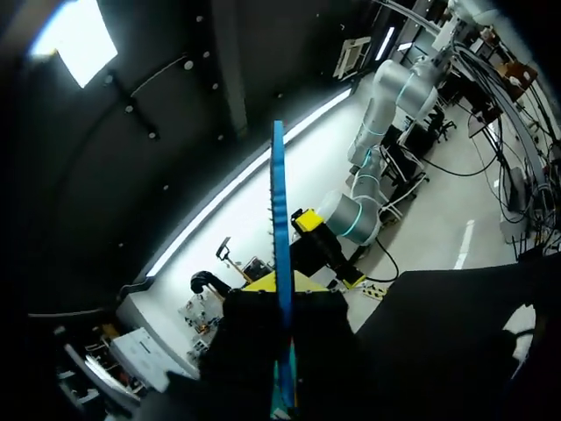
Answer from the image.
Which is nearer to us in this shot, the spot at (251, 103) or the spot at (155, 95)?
The spot at (155, 95) is nearer the lens.

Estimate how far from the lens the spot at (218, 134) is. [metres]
Roughly 3.08 m from the viewpoint.

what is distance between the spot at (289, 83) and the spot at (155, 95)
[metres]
approx 2.76 m

